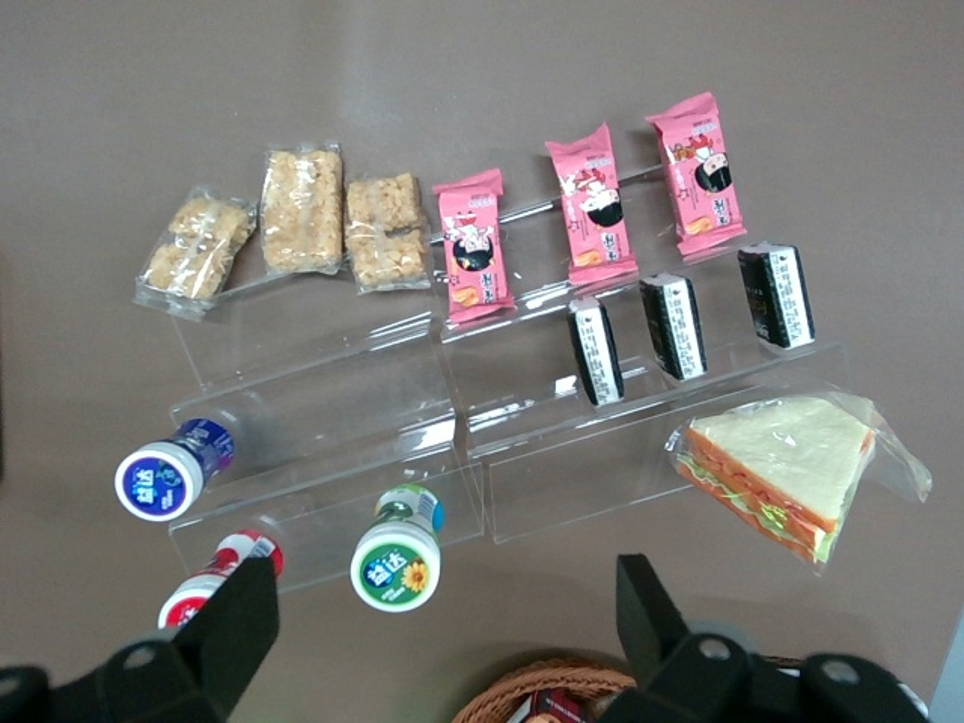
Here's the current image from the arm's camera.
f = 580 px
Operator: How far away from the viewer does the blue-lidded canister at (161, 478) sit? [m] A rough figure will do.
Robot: 0.41 metres
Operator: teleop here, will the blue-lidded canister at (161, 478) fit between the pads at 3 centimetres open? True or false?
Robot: false
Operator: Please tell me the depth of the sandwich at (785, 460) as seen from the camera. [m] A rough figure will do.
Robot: 0.37 metres
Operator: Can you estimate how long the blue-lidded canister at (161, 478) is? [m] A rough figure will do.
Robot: 0.09 metres
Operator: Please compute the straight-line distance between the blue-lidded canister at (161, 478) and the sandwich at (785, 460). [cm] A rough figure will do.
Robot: 42 centimetres
